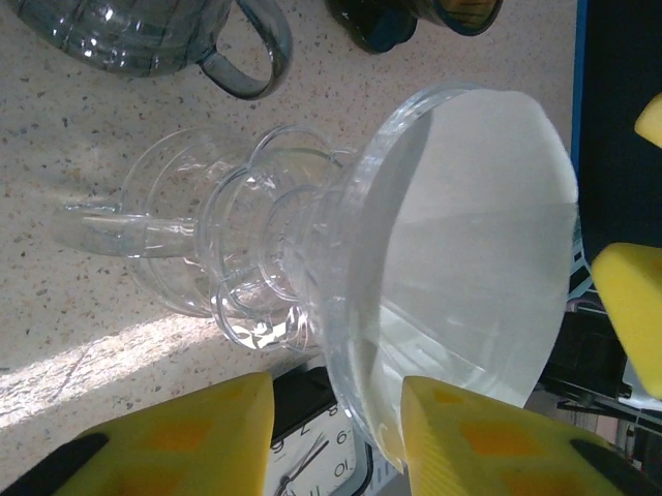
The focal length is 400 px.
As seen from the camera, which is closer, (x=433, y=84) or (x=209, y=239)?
(x=209, y=239)

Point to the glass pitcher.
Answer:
[136,36]

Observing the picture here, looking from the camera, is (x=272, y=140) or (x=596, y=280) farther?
(x=272, y=140)

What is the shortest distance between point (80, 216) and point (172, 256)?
5.1cm

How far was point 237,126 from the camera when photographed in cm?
24.8

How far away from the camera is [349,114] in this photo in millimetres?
307

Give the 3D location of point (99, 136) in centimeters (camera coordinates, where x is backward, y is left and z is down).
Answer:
(-20.0, 11.6, -5.5)

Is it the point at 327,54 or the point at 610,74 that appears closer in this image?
the point at 327,54

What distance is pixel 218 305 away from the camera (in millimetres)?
253

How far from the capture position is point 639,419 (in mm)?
381

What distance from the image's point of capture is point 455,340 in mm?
147

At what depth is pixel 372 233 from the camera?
9.0 cm

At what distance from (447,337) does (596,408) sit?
345 millimetres

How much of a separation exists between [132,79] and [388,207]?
18.1 centimetres

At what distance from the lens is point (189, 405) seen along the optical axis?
73 mm

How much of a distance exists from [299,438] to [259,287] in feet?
0.353

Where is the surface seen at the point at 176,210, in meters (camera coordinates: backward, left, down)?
(-0.230, 0.089, -0.021)

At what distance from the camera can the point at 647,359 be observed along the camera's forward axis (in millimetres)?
103
